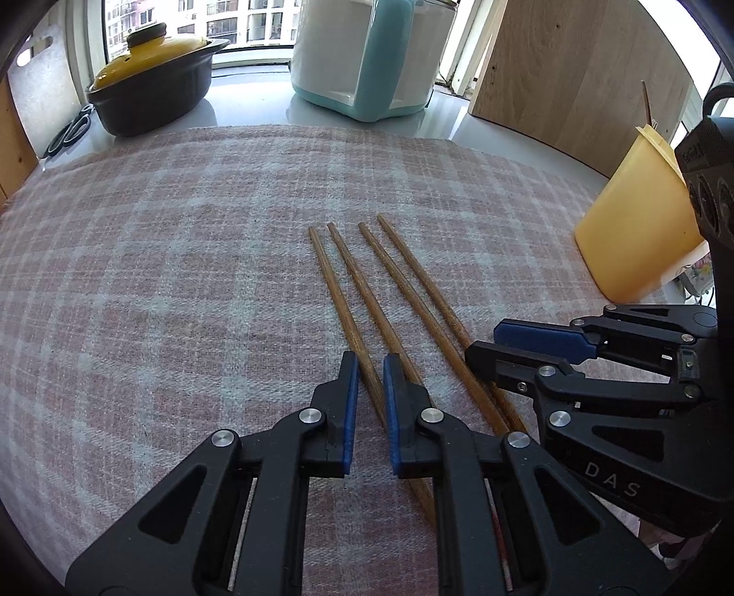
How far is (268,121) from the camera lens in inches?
8.81

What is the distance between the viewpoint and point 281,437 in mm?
67

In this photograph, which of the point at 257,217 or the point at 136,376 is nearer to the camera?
the point at 136,376

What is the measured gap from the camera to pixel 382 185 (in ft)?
0.638

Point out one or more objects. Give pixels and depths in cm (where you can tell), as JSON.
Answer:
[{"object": "pink-and-white checked cloth", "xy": [160, 275], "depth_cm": 12.8}, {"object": "yellow tub", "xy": [637, 229]}, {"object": "white-and-teal appliance", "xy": [362, 55]}, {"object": "yellow lid", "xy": [157, 55]}]

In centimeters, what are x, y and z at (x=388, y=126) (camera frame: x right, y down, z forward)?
(2.1, -16.4, 24.9)

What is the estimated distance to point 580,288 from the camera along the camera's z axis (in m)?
0.187

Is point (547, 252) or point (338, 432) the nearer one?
point (338, 432)

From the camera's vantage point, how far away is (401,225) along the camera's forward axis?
17.8 centimetres

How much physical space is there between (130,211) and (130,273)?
0.058 meters

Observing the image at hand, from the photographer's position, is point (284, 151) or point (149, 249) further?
point (284, 151)

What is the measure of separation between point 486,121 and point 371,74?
9.63 inches

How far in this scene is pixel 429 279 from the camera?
0.157 meters

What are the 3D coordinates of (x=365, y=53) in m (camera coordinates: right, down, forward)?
(-0.002, -0.177, 0.157)

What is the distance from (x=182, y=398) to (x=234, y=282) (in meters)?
0.065

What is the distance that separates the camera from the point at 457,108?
332mm

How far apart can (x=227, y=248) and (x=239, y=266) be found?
15 mm

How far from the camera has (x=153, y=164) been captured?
0.557ft
